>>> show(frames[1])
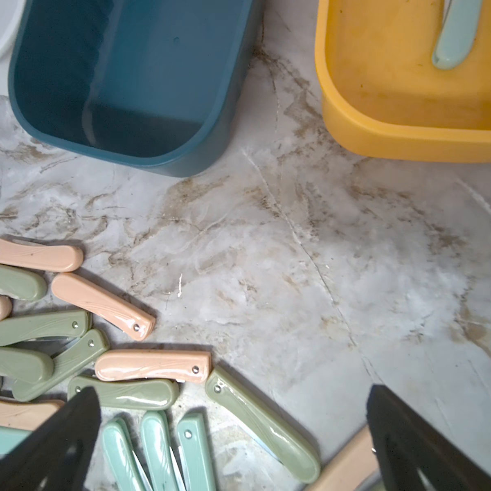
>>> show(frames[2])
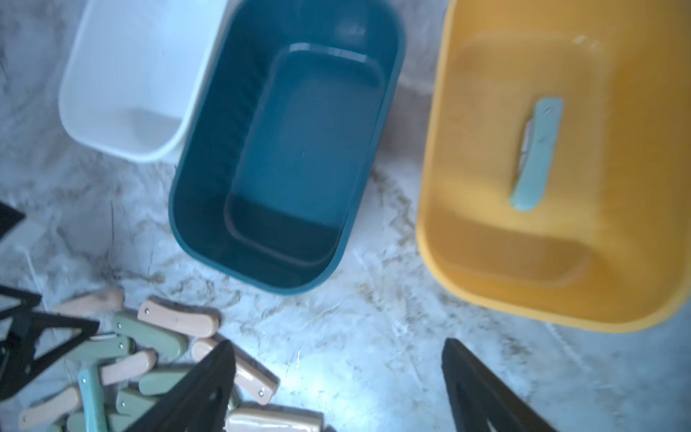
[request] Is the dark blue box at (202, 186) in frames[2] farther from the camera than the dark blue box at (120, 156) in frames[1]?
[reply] Yes.
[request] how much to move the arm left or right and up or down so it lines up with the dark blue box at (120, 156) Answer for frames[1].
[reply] Left: 7.4 cm; up: 5.6 cm.
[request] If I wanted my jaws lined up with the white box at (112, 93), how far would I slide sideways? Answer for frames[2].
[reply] Left: 27.1 cm.
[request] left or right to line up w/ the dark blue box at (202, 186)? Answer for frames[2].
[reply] Left.
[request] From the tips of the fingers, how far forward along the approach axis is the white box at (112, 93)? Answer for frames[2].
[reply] About 25.1 cm.
